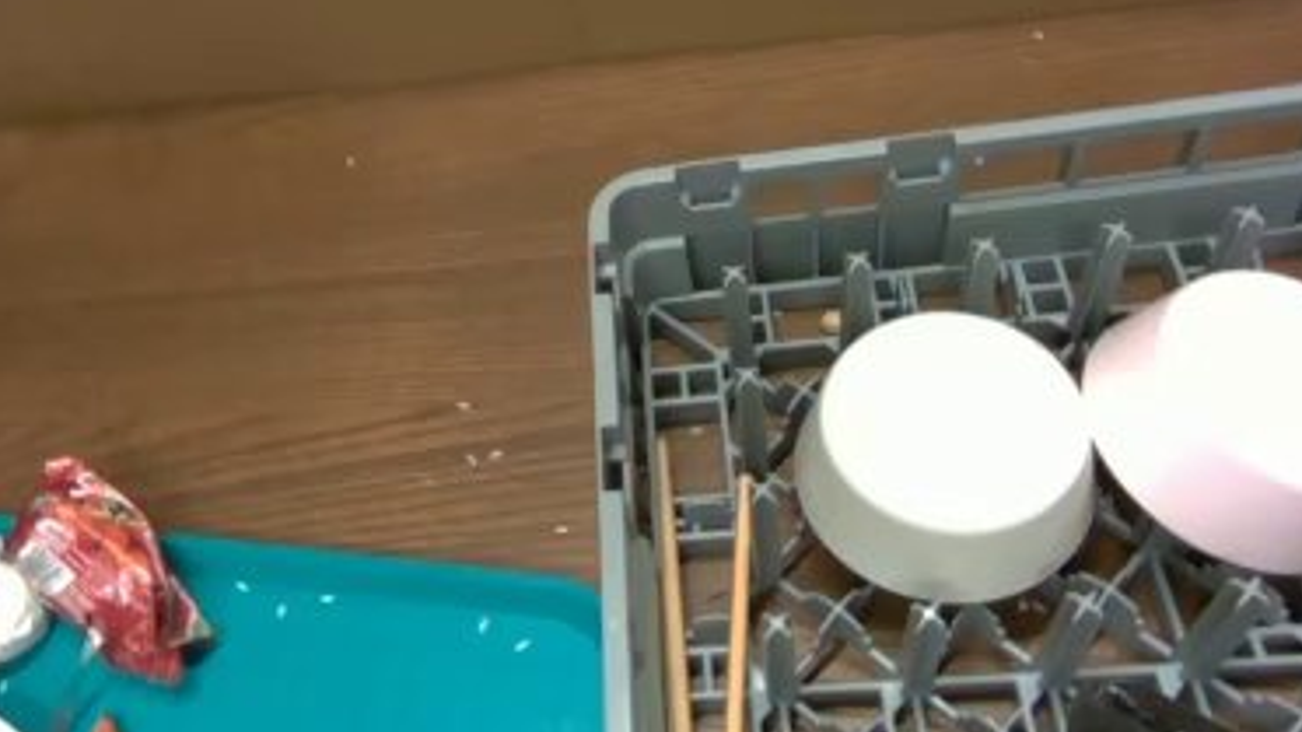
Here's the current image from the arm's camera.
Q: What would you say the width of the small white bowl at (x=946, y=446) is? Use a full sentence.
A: The width of the small white bowl at (x=946, y=446) is 0.107 meters.
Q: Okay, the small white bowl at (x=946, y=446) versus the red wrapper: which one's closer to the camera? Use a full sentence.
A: Of the small white bowl at (x=946, y=446) and the red wrapper, the camera is closer to the small white bowl.
